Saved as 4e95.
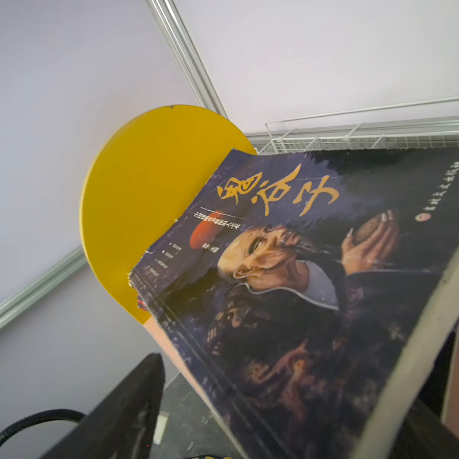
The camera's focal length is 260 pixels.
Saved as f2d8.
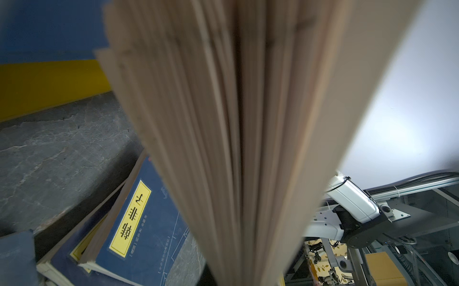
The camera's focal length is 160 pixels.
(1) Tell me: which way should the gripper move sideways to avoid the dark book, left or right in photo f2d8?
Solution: right
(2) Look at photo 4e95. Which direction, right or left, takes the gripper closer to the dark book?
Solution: right
